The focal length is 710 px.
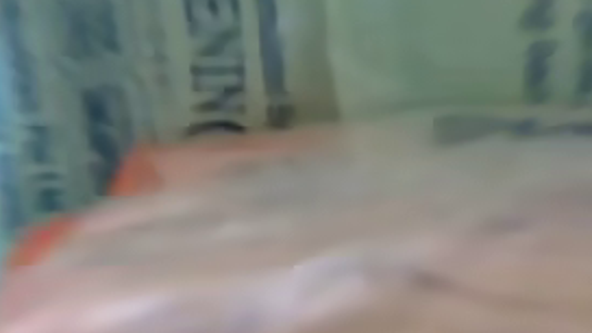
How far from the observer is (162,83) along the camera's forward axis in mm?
149

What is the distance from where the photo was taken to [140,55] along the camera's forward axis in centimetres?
14.8

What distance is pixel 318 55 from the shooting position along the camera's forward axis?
147 millimetres

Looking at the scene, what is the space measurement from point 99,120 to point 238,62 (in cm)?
3.0

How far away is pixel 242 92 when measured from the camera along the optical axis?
0.15 m

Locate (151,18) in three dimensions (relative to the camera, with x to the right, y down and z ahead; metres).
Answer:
(-0.028, -0.030, 0.146)

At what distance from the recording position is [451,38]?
14.4 cm

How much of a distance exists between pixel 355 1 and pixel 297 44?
0.01m

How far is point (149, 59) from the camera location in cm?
14.8

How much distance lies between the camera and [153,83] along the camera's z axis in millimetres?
149

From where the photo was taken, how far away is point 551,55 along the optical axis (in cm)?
14.4

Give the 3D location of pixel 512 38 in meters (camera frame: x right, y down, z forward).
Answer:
(0.046, -0.027, 0.144)

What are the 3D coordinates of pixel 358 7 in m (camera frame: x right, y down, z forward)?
(0.013, -0.033, 0.144)

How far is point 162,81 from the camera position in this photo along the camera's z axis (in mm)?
149
